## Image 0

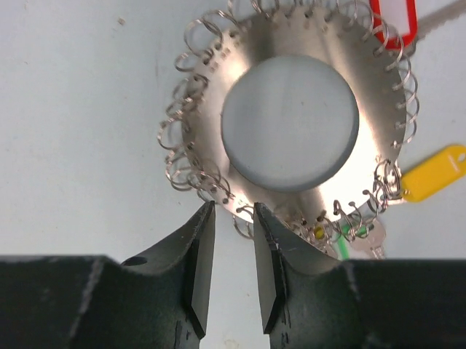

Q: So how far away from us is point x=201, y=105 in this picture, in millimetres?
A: 189 mm or so.
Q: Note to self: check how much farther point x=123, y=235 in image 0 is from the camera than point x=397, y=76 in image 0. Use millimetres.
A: Approximately 49 mm.
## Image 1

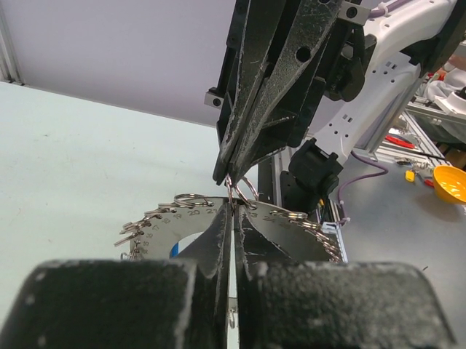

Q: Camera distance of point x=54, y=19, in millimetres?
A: Maybe 674 mm.
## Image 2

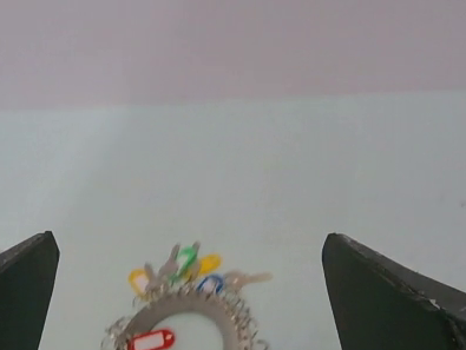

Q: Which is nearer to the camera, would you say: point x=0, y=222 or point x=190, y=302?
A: That's point x=190, y=302.
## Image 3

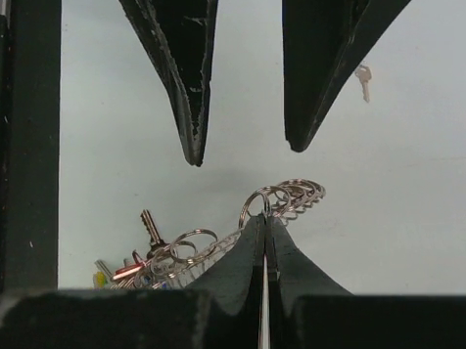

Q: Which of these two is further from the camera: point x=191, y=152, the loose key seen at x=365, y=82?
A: The loose key seen at x=365, y=82, I'd say.
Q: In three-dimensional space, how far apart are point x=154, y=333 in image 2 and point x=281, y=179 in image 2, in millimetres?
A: I get 258 mm.
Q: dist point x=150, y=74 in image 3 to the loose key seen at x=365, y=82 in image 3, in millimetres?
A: Straight line: 269 mm.
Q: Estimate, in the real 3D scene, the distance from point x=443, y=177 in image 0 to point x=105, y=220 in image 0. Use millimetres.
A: They're about 242 mm apart.
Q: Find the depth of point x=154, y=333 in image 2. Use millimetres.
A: It's 469 mm away.
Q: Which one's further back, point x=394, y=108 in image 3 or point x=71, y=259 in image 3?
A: My answer is point x=394, y=108 in image 3.
